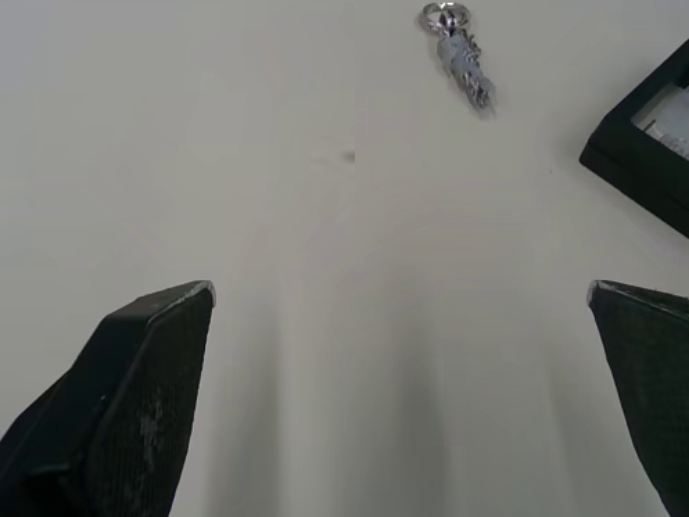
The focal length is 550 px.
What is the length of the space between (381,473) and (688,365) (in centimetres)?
8.4

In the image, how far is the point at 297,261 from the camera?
0.17m

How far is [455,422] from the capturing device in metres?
0.14

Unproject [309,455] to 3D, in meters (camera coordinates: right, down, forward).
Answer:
(-0.009, 0.049, 0.139)

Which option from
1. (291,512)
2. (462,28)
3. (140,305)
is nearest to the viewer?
(140,305)

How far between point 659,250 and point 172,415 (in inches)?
6.13

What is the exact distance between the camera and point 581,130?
194mm

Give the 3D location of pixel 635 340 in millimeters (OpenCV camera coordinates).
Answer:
(46, 13, 85)

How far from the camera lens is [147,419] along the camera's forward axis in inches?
2.77

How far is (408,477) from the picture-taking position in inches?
5.35

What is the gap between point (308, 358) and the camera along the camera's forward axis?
0.15 meters

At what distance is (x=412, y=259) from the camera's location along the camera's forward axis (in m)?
0.17

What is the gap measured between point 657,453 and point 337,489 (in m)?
0.08

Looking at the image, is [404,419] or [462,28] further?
[462,28]

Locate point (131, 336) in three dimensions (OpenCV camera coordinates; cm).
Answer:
(-2.8, 1.0, 7.2)

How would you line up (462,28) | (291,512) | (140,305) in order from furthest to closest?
(462,28), (291,512), (140,305)

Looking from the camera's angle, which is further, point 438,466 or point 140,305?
point 438,466

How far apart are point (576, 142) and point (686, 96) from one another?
4.3 cm

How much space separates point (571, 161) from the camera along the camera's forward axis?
0.19 metres

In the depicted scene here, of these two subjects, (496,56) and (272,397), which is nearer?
(272,397)

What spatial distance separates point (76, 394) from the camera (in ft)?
0.21

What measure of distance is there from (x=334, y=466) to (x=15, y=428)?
90 millimetres
